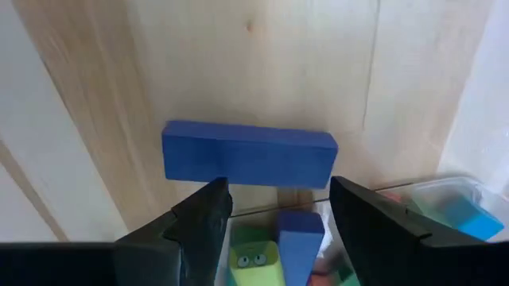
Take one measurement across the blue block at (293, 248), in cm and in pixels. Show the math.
Real span ≈ 2.2 cm
Opposite edges: (278, 248), (319, 248)
Apparent span = 319 - 278 = 41 px
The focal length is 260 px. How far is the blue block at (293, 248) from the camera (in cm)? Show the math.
Distance from the camera = focal length × real span / apparent span = 260 × 2.2 / 41 = 14.0 cm
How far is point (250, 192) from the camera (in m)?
0.143
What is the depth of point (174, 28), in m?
0.098
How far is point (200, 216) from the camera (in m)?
0.071
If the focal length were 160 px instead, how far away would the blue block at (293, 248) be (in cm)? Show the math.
Distance from the camera = focal length × real span / apparent span = 160 × 2.2 / 41 = 8.6 cm
